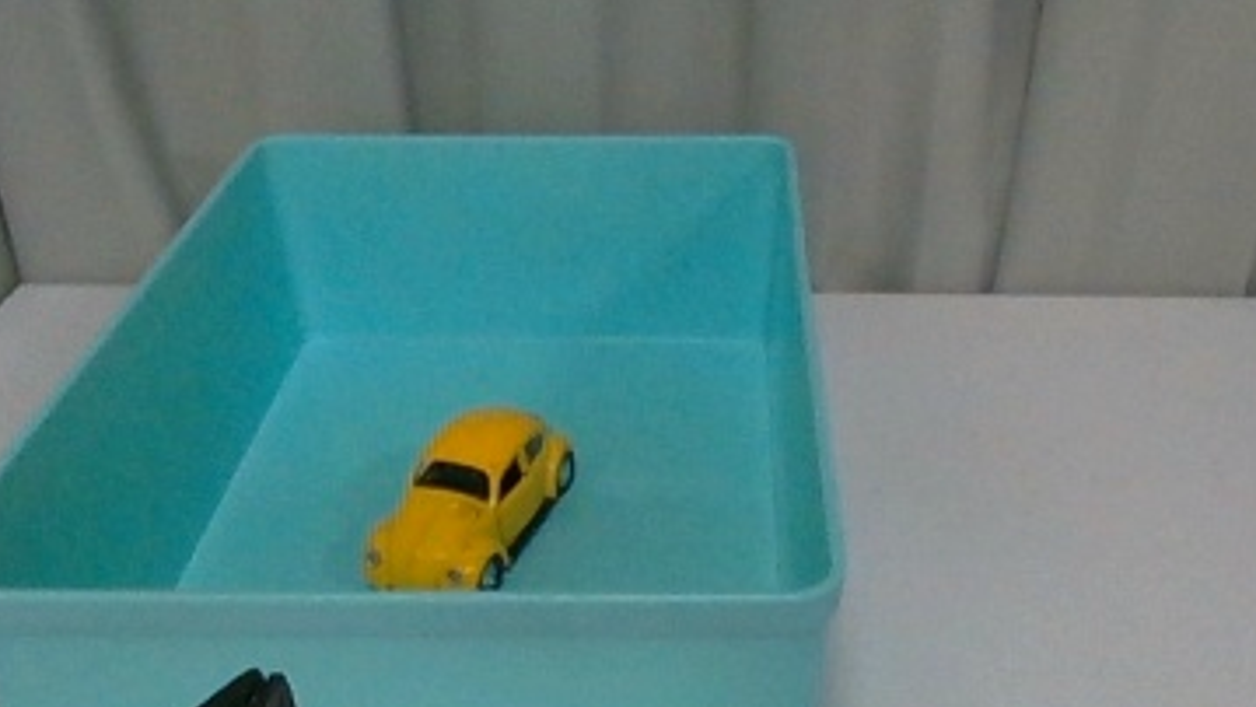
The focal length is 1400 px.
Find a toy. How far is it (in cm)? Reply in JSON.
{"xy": [491, 470], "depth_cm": 48.5}
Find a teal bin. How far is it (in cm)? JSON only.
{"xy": [369, 288], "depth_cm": 62.8}
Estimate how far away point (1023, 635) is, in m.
0.496
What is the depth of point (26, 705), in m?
0.373
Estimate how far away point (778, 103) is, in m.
0.627
